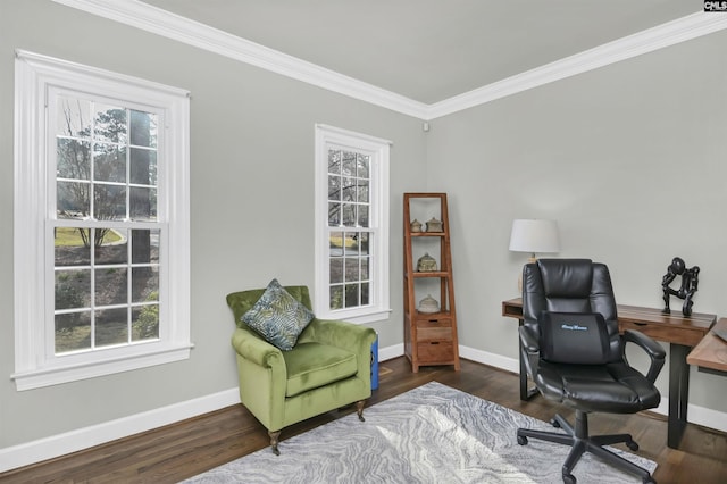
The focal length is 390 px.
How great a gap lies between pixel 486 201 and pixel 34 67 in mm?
3676

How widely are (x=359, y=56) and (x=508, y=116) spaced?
1.59 metres

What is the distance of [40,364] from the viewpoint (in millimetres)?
2258

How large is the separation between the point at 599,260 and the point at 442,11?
2.30 meters

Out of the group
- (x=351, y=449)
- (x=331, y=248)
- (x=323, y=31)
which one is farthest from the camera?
(x=331, y=248)

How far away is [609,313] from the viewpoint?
2488mm

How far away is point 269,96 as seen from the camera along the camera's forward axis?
3.21 m

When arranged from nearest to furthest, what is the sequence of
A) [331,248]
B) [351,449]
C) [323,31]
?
[351,449] → [323,31] → [331,248]

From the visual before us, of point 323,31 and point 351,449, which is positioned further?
point 323,31

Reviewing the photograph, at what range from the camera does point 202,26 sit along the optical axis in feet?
9.07

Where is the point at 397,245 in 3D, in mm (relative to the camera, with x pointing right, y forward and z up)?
(369, 4242, -44)

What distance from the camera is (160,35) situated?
2.65 m

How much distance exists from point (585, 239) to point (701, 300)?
86cm

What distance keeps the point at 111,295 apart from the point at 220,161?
3.91 feet

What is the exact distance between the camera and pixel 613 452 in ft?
7.52

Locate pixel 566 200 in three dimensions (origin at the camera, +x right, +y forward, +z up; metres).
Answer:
(1.78, 3.38, 0.36)

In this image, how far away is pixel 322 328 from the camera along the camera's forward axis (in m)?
3.04

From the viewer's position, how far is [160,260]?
8.97 feet

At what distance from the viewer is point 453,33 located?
287 centimetres

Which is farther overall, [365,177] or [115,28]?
[365,177]

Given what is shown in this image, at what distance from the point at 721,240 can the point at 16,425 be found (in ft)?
14.9

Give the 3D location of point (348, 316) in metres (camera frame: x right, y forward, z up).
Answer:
(-0.15, 3.78, -0.73)
